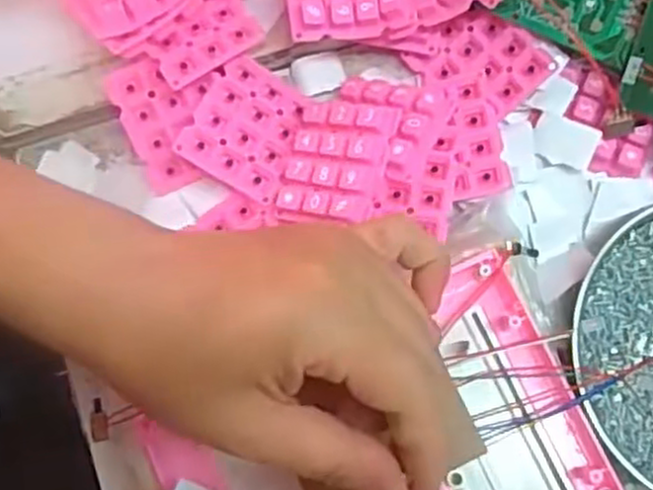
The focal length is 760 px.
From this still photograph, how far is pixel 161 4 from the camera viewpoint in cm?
33.8

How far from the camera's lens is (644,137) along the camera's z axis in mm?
352

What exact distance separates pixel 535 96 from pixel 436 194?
0.076 meters

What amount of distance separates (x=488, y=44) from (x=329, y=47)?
0.258 ft

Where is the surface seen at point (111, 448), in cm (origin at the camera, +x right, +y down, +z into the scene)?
(-9.6, 9.1, 34.5)

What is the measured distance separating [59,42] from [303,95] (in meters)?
0.121

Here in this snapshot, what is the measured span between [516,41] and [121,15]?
0.591ft

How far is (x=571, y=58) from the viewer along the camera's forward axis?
14.14 inches

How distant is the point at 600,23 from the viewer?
343 millimetres

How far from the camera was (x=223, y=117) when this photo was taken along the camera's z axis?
1.165ft

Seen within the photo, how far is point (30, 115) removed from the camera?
0.366 m

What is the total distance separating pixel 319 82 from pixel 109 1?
103 mm

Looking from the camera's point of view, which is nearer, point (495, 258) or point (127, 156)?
point (495, 258)

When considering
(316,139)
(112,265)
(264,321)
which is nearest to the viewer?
(264,321)

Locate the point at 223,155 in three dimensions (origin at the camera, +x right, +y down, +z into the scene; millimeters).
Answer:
(-47, -41, 352)

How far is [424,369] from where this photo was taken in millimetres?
224

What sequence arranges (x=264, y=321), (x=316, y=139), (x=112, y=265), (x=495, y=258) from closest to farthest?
(x=264, y=321) < (x=112, y=265) < (x=495, y=258) < (x=316, y=139)

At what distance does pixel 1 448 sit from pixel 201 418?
0.249 metres

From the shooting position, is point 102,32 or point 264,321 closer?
point 264,321

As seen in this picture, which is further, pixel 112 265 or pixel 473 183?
pixel 473 183

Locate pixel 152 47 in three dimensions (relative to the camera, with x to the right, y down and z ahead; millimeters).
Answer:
(-77, -87, 342)

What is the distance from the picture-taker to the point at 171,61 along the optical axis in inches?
13.62

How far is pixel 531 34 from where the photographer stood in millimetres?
353
